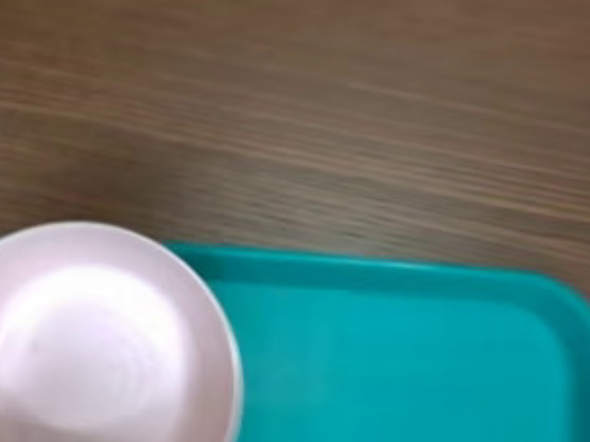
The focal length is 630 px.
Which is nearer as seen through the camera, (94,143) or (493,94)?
(94,143)

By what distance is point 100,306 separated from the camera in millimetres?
253

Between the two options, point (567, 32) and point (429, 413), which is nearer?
point (429, 413)

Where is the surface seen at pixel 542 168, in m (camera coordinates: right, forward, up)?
(0.118, 0.321, 0.025)

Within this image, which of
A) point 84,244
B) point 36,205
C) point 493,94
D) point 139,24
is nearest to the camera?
point 84,244

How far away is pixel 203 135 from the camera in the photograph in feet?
0.953

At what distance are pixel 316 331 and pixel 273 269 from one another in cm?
3.4

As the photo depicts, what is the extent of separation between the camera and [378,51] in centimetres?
31.5

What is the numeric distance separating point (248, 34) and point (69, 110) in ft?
0.298

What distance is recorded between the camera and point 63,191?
274mm

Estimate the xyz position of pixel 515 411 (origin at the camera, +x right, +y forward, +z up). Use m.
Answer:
(0.099, 0.293, -0.087)

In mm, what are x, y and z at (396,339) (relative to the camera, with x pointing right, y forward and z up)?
(45, 288, -54)

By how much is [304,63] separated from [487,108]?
0.300 feet

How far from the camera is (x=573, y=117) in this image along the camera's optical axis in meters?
0.329

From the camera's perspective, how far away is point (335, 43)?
1.023 ft

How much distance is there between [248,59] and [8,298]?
0.502 ft

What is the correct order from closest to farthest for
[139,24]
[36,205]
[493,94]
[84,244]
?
1. [84,244]
2. [36,205]
3. [139,24]
4. [493,94]

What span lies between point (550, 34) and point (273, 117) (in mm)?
147

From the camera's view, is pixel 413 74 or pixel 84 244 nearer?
pixel 84 244

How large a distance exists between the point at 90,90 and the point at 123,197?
52 millimetres

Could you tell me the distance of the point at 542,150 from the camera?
0.323m

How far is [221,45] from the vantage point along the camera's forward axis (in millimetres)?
300

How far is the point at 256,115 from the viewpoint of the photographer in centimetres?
29.8
